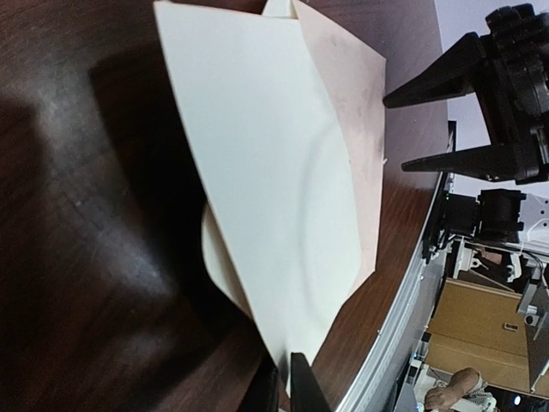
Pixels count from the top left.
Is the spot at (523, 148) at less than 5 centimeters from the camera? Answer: No.
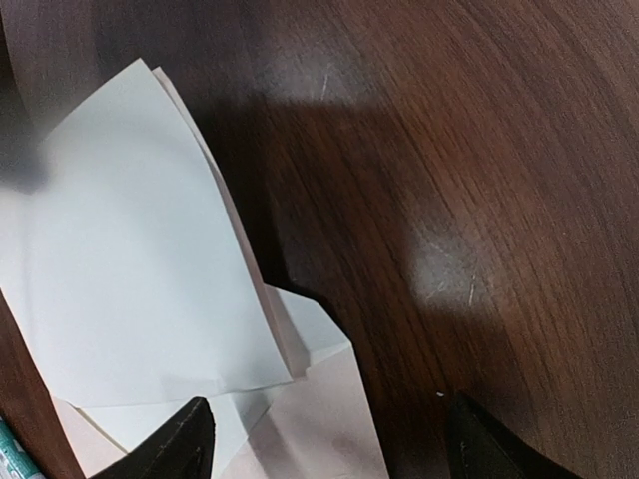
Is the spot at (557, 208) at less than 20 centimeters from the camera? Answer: Yes.
